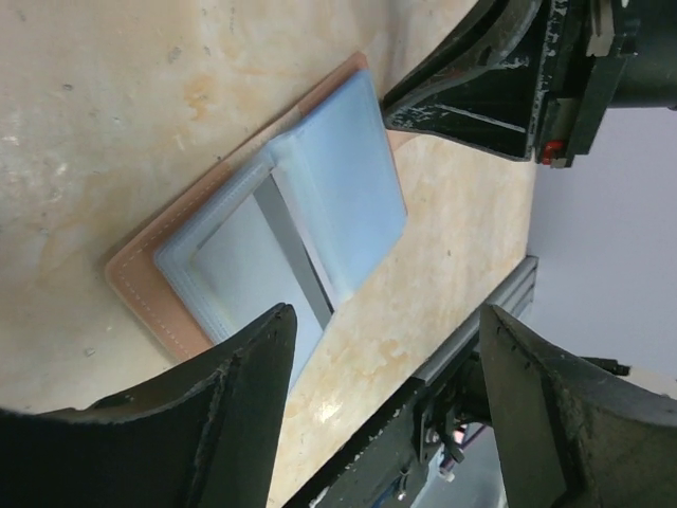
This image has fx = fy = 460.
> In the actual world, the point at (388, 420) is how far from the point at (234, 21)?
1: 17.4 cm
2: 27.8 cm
2
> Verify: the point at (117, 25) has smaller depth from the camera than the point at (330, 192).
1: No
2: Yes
2
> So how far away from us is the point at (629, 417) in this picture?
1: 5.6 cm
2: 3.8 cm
1
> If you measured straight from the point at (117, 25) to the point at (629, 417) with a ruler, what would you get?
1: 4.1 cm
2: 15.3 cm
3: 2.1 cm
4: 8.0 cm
2
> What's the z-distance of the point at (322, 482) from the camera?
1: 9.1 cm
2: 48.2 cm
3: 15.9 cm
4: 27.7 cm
4
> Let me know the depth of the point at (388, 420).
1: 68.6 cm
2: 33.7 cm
2
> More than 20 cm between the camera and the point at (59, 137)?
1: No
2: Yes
1
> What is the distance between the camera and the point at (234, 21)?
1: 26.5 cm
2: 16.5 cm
2
